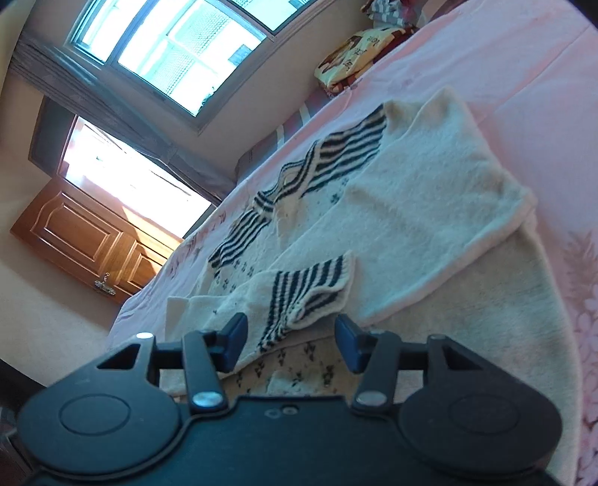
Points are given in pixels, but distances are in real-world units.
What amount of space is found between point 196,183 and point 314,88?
1081mm

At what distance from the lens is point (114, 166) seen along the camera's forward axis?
8.173ft

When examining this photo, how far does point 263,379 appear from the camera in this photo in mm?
217

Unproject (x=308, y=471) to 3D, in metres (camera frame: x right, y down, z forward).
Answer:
(0.003, 0.039, 0.039)

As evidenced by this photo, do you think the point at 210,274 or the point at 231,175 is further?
the point at 231,175

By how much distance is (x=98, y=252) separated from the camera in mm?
1954

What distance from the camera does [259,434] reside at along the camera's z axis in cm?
4.9

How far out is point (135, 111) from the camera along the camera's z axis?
1559mm

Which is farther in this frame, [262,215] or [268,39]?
[268,39]

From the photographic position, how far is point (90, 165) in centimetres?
226.2

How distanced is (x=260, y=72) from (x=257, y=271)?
1723 millimetres

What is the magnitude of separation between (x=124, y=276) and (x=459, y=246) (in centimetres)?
245.2

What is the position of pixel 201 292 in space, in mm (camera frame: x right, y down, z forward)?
(-138, 56, 403)

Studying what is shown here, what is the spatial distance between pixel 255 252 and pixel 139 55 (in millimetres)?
2091

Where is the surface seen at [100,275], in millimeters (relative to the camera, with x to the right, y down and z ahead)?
(-1582, 167, 1895)

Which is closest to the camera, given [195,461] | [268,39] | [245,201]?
[195,461]

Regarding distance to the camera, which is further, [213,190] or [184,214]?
[184,214]

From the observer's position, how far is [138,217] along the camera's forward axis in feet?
7.970

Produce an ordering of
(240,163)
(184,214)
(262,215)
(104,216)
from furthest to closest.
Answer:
(184,214), (104,216), (240,163), (262,215)

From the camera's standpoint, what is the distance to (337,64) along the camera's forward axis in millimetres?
1193

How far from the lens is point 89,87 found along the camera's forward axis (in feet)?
4.246

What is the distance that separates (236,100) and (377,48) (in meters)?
1.063

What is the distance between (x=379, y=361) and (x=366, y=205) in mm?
170
